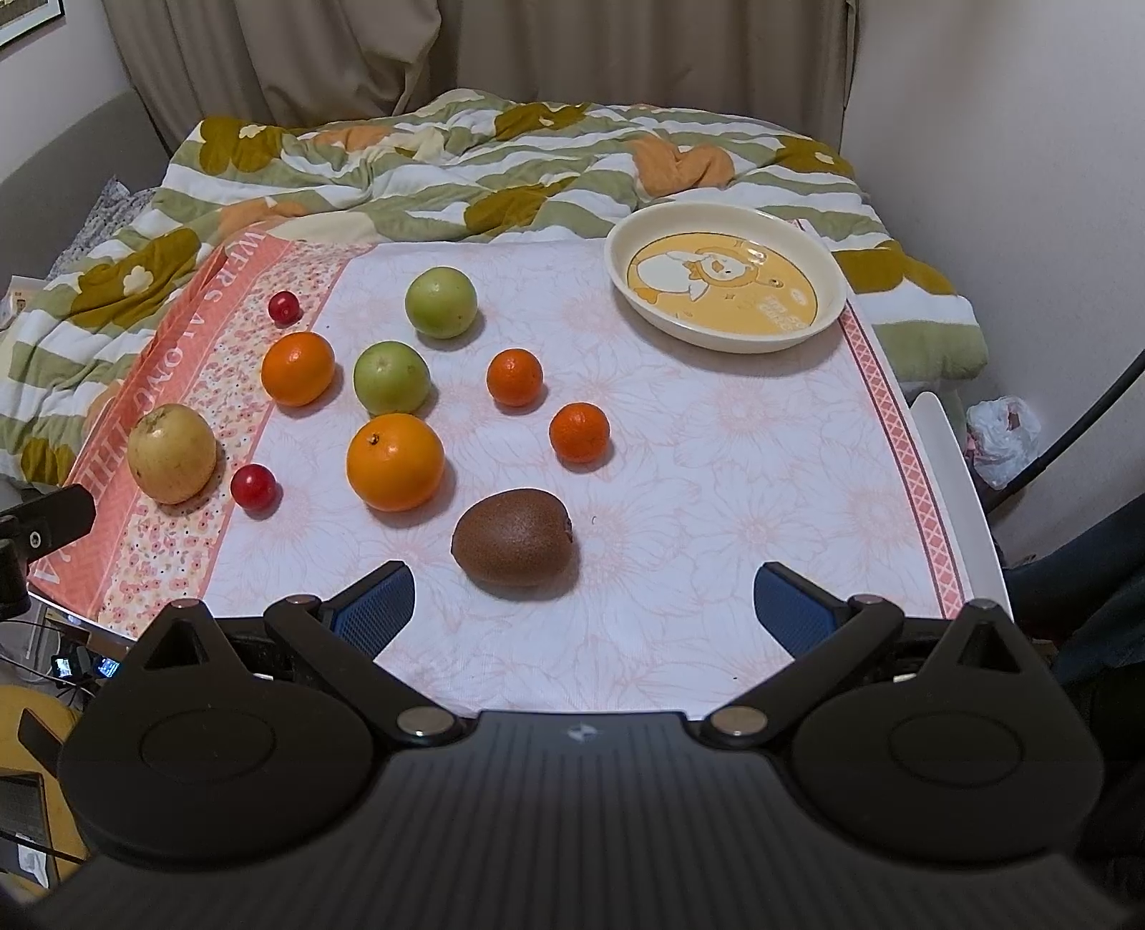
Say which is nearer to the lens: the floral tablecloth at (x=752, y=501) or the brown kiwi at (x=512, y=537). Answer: The brown kiwi.
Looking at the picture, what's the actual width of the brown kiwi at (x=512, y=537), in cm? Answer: Roughly 6 centimetres.
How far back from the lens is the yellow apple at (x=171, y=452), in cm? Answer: Roughly 28 centimetres.
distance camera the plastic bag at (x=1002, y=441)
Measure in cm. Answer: Roughly 65 centimetres.
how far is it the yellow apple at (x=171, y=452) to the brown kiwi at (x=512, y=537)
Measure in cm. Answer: Roughly 24 centimetres.
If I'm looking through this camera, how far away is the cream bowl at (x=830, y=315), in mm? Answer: Roughly 359 millimetres.
